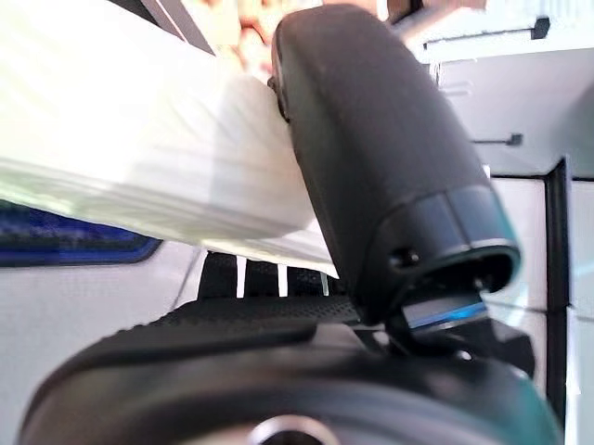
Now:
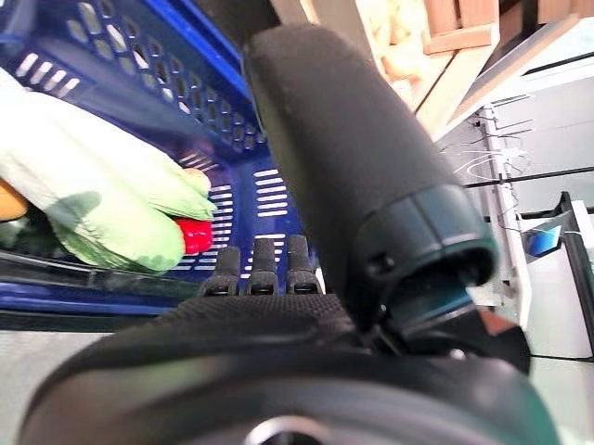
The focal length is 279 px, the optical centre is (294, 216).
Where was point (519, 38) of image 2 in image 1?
[404, 19]
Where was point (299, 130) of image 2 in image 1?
on the gripper
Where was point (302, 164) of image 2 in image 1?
on the gripper
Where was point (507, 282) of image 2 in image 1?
hidden
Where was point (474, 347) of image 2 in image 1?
on the gripper
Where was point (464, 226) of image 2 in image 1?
on the gripper
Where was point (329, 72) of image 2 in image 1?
moved
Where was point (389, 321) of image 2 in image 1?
on the gripper
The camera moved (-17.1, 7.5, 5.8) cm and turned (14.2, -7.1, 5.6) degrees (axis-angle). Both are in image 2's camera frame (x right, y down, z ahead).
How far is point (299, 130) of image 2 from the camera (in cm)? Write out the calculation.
In image 1: it moves with the camera, so can't triangulate
Depth ~ 6.4 cm
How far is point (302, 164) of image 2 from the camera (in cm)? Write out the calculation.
In image 1: it moves with the camera, so can't triangulate
Depth ~ 6.4 cm
